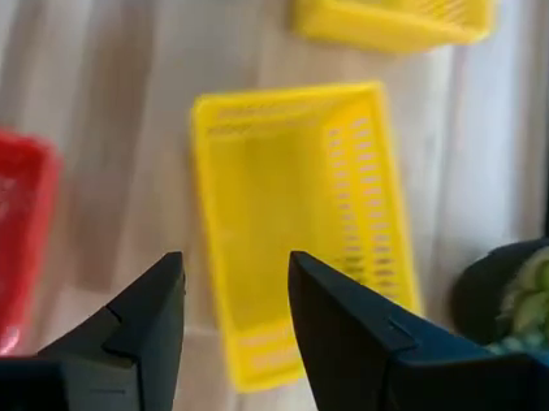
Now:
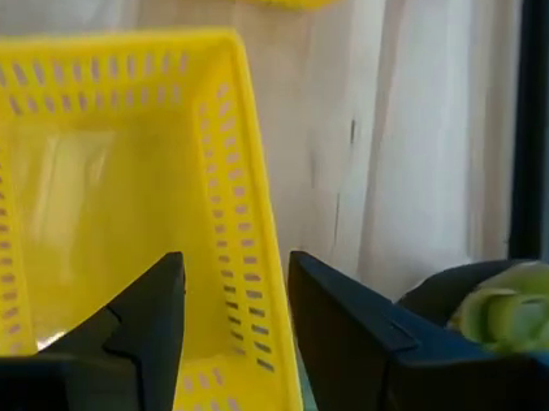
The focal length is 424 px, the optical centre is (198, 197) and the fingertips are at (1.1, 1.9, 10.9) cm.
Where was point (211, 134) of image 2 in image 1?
[343, 150]
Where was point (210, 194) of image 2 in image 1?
[337, 192]
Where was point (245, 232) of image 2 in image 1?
[376, 219]
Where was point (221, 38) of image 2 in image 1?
[368, 88]
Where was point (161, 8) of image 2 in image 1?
[296, 53]
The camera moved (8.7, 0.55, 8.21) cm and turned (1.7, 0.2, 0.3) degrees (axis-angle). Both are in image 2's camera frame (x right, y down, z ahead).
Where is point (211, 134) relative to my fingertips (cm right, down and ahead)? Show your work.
Match in image 1: (343, 150)
Lens distortion: small
Without the rotation = (343, 150) rotated by (-1.7, -0.2, -0.3) degrees = (341, 162)
Shift in x = 341 - 211 = 130 px
Pixels from centre = 341 - 198 = 143 px
Depth = (focal length · move right - pixels from centre · move ahead) / shift = (424 · 8.7 - 143 · 8.21) / 130 = (3688.8 - 1174.03) / 130 = 2514.77 / 130 = 19.3 cm
Right of the camera = (x - centre x) · depth / focal length = (211 - 198) · 19.3 / 424 = 0.6 cm
Down from the camera = (y - centre y) · depth / focal length = (134 - 197) · 19.3 / 424 = -2.9 cm
Offset = (right, down, depth) - fingertips = (0.6, -2.9, 19.3) - (1.1, 1.9, 10.9) = (-0.5, -4.8, 8.4) cm
Would closing now pinch that exact spot? no
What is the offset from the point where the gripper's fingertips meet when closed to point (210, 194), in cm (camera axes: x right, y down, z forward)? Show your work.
Match in image 1: (337, 192)
Lens distortion: small
Without the rotation = (337, 192) rotated by (-1.7, -0.2, -0.3) degrees = (335, 204)
Shift in x = 335 - 210 = 125 px
Pixels from centre = 335 - 198 = 137 px
Depth = (focal length · move right - pixels from centre · move ahead) / shift = (424 · 8.7 - 137 · 8.21) / 125 = (3688.8 - 1124.77) / 125 = 2564.03 / 125 = 20.5 cm
Right of the camera = (x - centre x) · depth / focal length = (210 - 198) · 20.5 / 424 = 0.6 cm
Down from the camera = (y - centre y) · depth / focal length = (194 - 197) · 20.5 / 424 = -0.1 cm
Offset = (right, down, depth) - fingertips = (0.6, -0.1, 20.5) - (1.1, 1.9, 10.9) = (-0.5, -2.0, 9.6) cm
Would closing now pinch that exact spot? no
